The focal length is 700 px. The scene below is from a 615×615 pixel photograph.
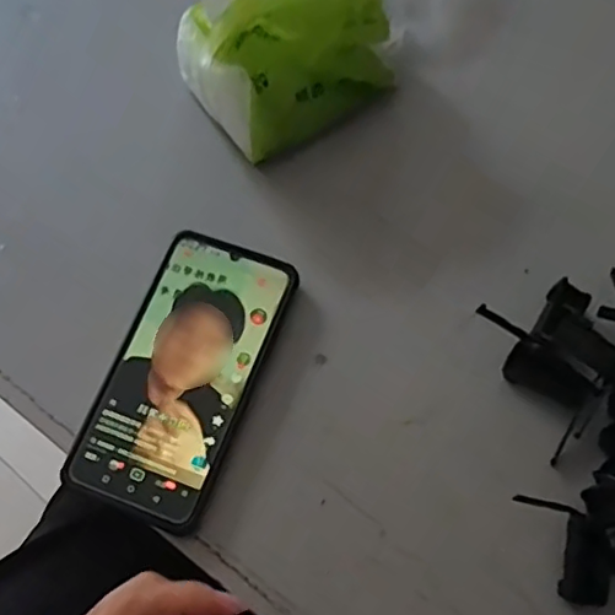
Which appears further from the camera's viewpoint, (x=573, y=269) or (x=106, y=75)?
(x=106, y=75)

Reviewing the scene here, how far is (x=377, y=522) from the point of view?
0.370 m

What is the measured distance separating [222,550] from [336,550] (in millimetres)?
62

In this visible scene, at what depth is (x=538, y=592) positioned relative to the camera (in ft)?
1.173

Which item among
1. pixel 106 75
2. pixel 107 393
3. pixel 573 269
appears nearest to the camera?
pixel 107 393

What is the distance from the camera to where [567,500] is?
14.83 inches

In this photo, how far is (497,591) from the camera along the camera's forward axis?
35.5cm

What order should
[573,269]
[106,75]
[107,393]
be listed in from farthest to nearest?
[106,75]
[573,269]
[107,393]

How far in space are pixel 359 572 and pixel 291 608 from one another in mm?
41

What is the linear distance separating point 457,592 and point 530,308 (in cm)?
17.4

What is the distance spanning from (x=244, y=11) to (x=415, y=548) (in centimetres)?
30.6

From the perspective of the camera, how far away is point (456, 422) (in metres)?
0.397

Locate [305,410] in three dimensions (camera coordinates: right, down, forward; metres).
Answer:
(-0.002, 0.061, 0.398)

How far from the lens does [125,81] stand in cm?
49.5

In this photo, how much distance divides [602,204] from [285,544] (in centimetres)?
28.7

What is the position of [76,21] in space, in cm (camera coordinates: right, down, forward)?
(-16.6, -19.8, 52.5)

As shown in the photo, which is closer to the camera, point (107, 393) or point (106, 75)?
point (107, 393)

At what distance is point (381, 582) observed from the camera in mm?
356

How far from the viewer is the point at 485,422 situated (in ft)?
1.307

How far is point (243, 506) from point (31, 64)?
13.62 inches

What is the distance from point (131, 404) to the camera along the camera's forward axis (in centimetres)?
38.4

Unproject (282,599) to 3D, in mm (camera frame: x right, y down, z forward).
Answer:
(-12, 155, 349)
